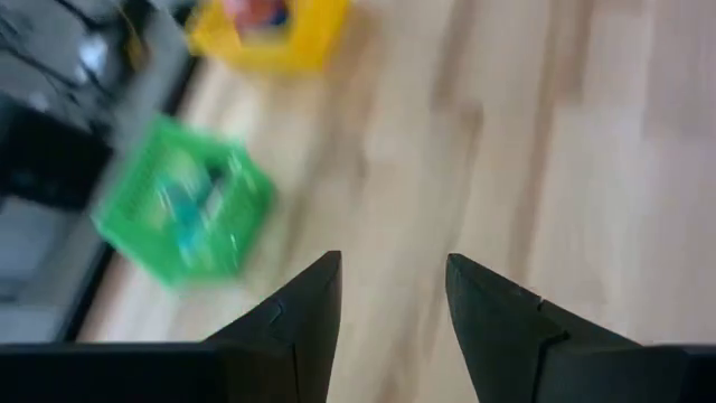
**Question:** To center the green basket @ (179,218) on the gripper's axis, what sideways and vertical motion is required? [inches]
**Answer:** Left by 7.1 inches, down by 2.8 inches.

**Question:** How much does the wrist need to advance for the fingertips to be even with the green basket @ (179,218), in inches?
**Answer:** 8.4 inches.

